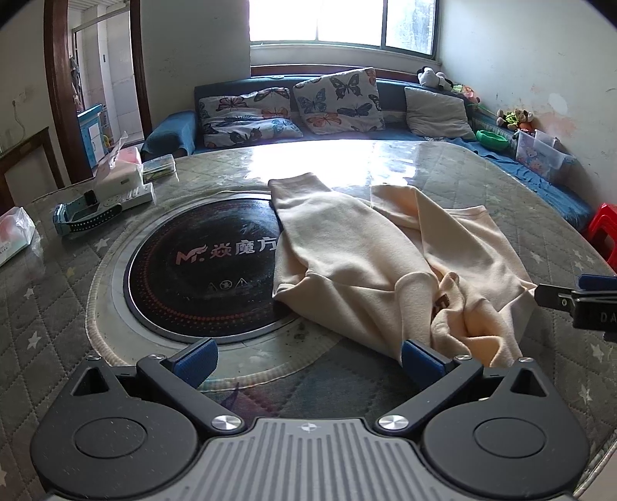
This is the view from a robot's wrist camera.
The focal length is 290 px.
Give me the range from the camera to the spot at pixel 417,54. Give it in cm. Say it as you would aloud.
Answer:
Two hundred thirty-one centimetres.
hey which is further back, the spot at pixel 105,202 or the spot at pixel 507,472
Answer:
The spot at pixel 105,202.
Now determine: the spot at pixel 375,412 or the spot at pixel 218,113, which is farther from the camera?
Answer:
The spot at pixel 218,113.
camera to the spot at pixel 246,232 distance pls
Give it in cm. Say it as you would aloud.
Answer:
Thirty-three centimetres.
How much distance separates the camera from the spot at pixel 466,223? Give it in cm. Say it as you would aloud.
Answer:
Thirty-three centimetres.
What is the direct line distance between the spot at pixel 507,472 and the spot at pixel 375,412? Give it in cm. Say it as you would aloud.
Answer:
Fourteen centimetres.
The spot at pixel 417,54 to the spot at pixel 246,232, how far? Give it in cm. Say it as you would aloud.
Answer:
Three hundred thirty-three centimetres.
